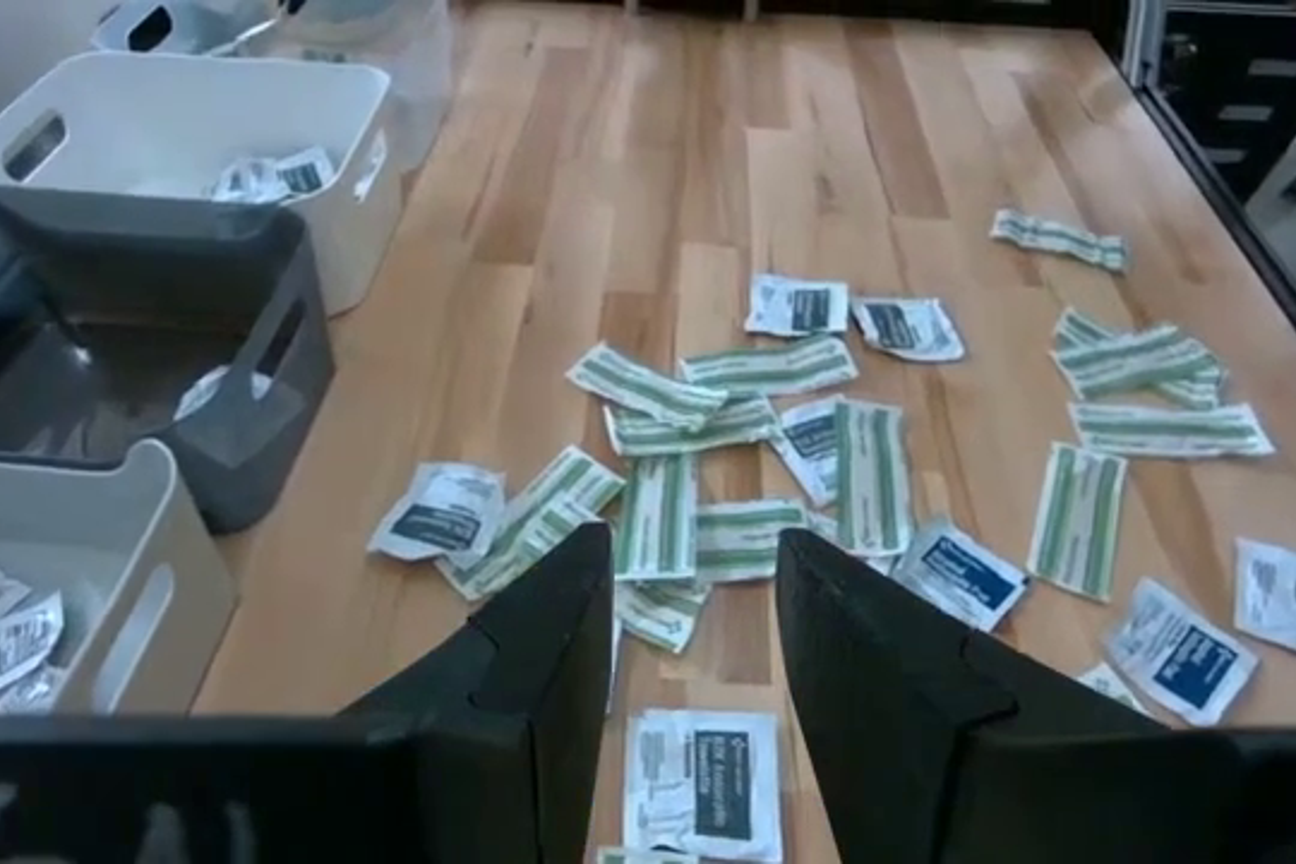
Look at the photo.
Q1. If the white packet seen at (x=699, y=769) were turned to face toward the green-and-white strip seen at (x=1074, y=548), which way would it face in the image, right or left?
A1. Right.

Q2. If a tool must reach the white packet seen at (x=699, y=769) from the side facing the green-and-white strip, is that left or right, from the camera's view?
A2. Right.

